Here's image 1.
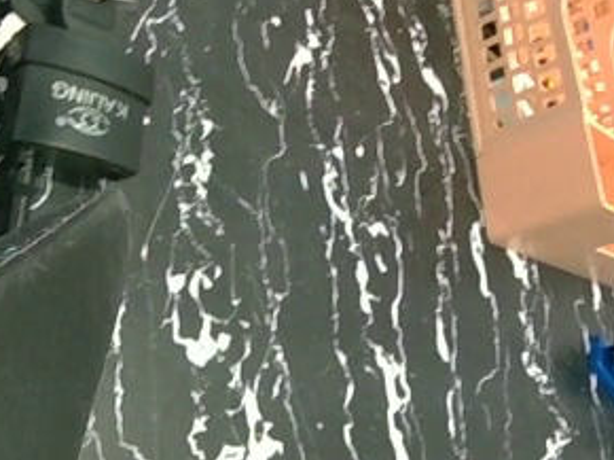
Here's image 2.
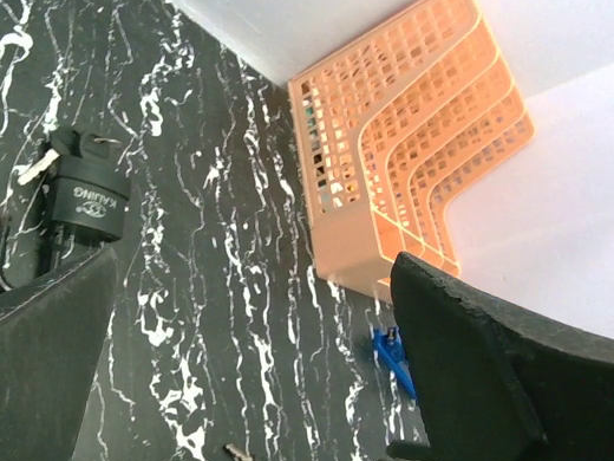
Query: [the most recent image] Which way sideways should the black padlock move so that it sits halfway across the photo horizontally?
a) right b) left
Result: a) right
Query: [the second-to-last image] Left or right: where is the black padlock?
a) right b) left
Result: b) left
